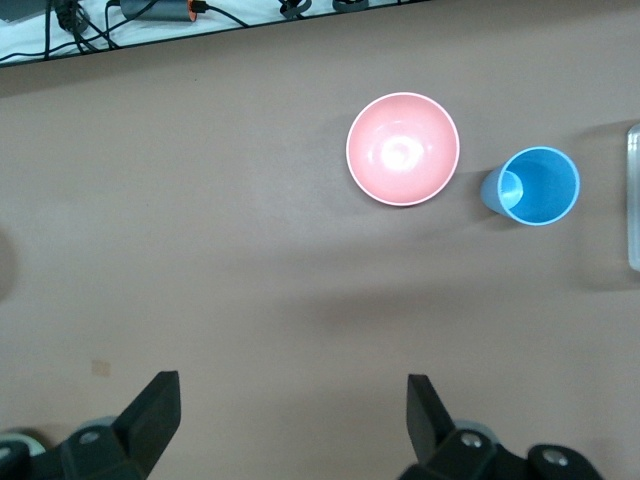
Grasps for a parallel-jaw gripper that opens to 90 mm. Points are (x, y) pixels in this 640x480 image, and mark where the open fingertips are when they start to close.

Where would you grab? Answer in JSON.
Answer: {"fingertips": [[509, 226], [519, 147]]}

